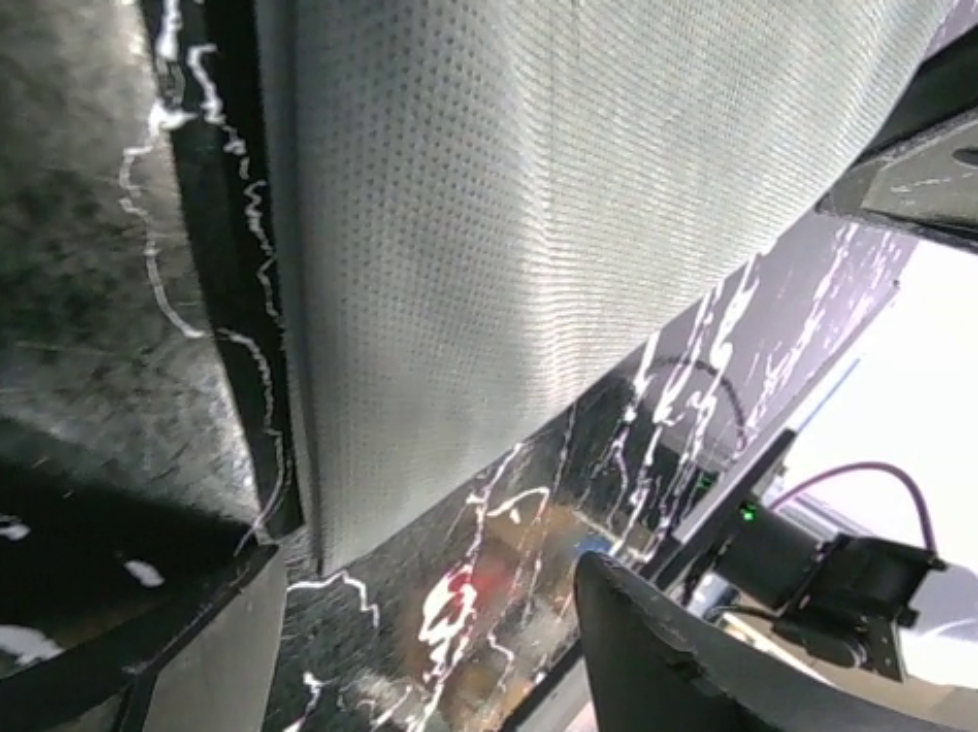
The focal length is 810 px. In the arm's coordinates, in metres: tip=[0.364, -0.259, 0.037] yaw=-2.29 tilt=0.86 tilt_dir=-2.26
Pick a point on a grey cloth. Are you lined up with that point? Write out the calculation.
Grey cloth: at (529, 89)
Where the gripper would land if it went straight down: (353, 511)
Error right in the image ≈ 0.031 m
Error up in the image ≈ 0.075 m
Image right, in the arm's axes = (cos(yaw), sin(yaw)) = (cos(-2.29), sin(-2.29)) = (-0.659, -0.752)
Image up, in the arm's axes = (-sin(yaw), cos(yaw)) = (0.752, -0.659)
Move = error right * image right + error up * image up = 0.031 * (-0.659, -0.752) + 0.075 * (0.752, -0.659) = (0.036, -0.073) m
Goal = tip + move = (0.364, -0.259) + (0.036, -0.073) = (0.400, -0.332) m
Length of the move = sqrt(0.036^2 + (-0.073)^2) = 0.081 m
Lined up (within 0.02 m)? 0.081 >= 0.02, so no
